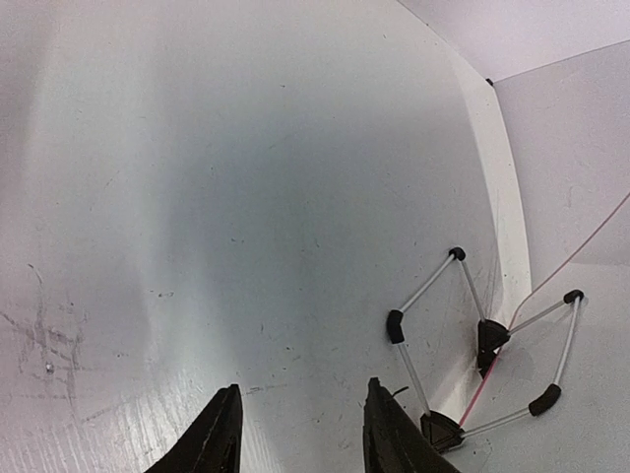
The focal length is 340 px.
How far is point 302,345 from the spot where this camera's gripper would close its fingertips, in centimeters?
10.0

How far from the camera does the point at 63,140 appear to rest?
12.0 centimetres

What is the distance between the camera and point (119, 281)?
0.430 ft

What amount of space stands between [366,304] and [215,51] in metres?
0.197

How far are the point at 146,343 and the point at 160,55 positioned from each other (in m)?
0.149

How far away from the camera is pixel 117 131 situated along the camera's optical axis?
0.138 m

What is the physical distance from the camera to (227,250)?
0.170m

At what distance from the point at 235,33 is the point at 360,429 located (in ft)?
0.947

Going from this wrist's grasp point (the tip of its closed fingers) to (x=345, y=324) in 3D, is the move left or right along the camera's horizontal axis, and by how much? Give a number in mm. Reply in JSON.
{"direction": "right", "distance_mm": 25}

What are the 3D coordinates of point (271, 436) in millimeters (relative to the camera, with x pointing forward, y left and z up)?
(167, 20, -118)

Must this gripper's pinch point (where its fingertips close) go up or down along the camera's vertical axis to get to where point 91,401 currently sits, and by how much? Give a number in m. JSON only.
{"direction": "down", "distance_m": 0.022}

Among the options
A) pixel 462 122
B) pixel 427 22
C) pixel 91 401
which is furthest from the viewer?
pixel 427 22

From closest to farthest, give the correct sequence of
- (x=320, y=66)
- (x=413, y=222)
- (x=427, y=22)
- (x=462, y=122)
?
(x=320, y=66)
(x=413, y=222)
(x=462, y=122)
(x=427, y=22)

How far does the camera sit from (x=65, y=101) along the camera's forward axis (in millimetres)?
120

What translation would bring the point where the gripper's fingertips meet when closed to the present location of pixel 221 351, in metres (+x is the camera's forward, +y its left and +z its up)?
(0.065, 0.043, -0.009)

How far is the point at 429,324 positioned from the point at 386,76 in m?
0.245

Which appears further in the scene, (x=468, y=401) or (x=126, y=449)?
(x=468, y=401)

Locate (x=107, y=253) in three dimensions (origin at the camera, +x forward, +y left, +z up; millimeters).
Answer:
(129, 87, -10)

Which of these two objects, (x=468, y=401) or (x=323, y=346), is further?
(x=468, y=401)

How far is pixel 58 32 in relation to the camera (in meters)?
0.117

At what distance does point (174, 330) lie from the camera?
14.4 cm

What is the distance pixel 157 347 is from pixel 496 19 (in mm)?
659

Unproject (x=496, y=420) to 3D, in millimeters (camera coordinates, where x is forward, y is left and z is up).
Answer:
(225, -164, -163)

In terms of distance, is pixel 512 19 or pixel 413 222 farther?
pixel 512 19

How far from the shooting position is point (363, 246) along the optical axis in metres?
0.241

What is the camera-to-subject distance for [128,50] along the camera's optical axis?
0.470ft

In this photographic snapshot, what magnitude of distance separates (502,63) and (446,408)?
2.235 ft
